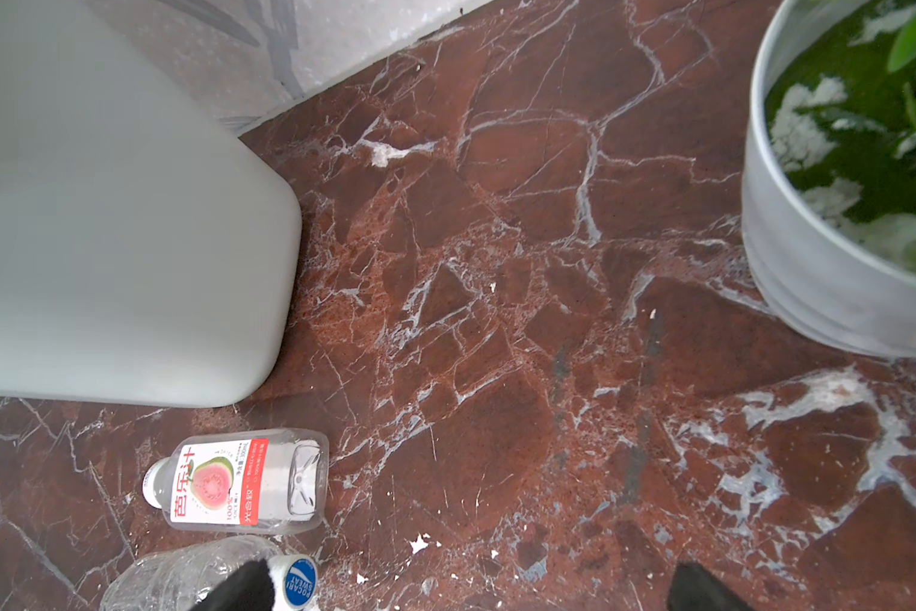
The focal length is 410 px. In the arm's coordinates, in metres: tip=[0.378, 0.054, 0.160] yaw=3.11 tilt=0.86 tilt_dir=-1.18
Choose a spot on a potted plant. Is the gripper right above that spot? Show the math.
Potted plant: pixel (828, 266)
Where the gripper would land: (578, 521)
Gap right in the image ≈ 0.096 m
Gap up in the image ≈ 0.075 m
Image right, in the arm's axes = (cos(yaw), sin(yaw)) = (cos(3.11), sin(3.11)) = (-1.000, 0.032)
Image up, in the arm's axes = (-sin(yaw), cos(yaw)) = (-0.032, -1.000)
Move = gap right × image right + gap up × image up = 0.096 × (-1.000, 0.032) + 0.075 × (-0.032, -1.000) = (-0.098, -0.072) m
Target = tip + move = (0.378, 0.054) + (-0.098, -0.072) = (0.280, -0.018) m
Distance to move = √((-0.098)² + (-0.072)²) = 0.122 m
Lined up (within 0.02 m)? 0.122 ≥ 0.02, so no
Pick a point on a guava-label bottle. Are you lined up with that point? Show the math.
Guava-label bottle: pixel (240, 481)
Where the gripper would land: (578, 521)
Gap right in the image ≈ -0.213 m
Gap up in the image ≈ 0.022 m
Image right, in the arm's axes = (cos(yaw), sin(yaw)) = (cos(3.11), sin(3.11)) = (-1.000, 0.032)
Image up, in the arm's axes = (-sin(yaw), cos(yaw)) = (-0.032, -1.000)
Move = gap right × image right + gap up × image up = -0.213 × (-1.000, 0.032) + 0.022 × (-0.032, -1.000) = (0.212, -0.029) m
Target = tip + move = (0.378, 0.054) + (0.212, -0.029) = (0.590, 0.025) m
Distance to move = √(0.212² + (-0.029)²) = 0.214 m
Lined up (within 0.02 m)? 0.214 ≥ 0.02, so no
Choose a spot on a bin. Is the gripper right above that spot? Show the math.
Bin: pixel (59, 235)
Where the gripper would land: (578, 521)
Gap right in the image ≈ -0.213 m
Gap up in the image ≈ 0.133 m
Image right, in the arm's axes = (cos(yaw), sin(yaw)) = (cos(3.11), sin(3.11)) = (-1.000, 0.032)
Image up, in the arm's axes = (-sin(yaw), cos(yaw)) = (-0.032, -1.000)
Move = gap right × image right + gap up × image up = -0.213 × (-1.000, 0.032) + 0.133 × (-0.032, -1.000) = (0.209, -0.140) m
Target = tip + move = (0.378, 0.054) + (0.209, -0.140) = (0.587, -0.086) m
Distance to move = √(0.209² + (-0.140)²) = 0.252 m
Lined up (within 0.02 m)? 0.252 ≥ 0.02, so no
